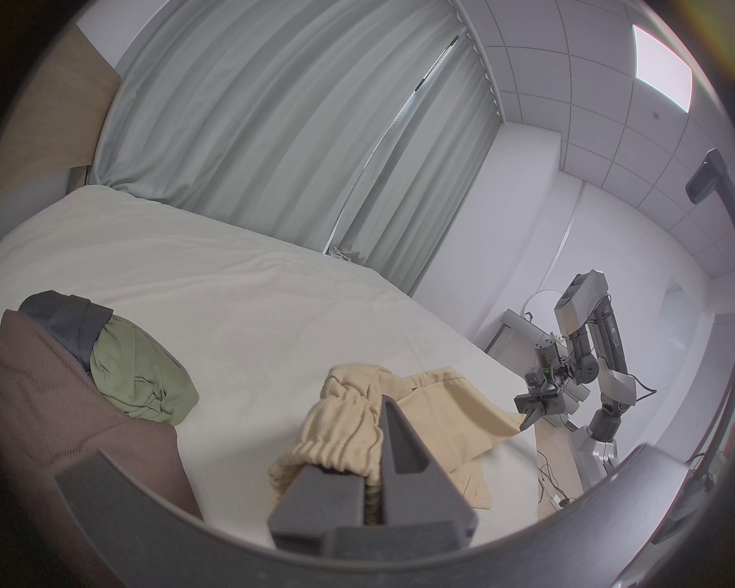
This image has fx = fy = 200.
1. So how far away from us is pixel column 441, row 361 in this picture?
Around 0.62 m.
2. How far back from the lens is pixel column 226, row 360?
That's 0.24 m.
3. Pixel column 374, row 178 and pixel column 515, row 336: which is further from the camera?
Pixel column 515, row 336 is deeper.
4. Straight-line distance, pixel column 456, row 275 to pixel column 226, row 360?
Best guess: 2.25 m.
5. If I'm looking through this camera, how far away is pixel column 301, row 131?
It's roughly 0.83 m from the lens.
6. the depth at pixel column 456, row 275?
2.11 m or so.
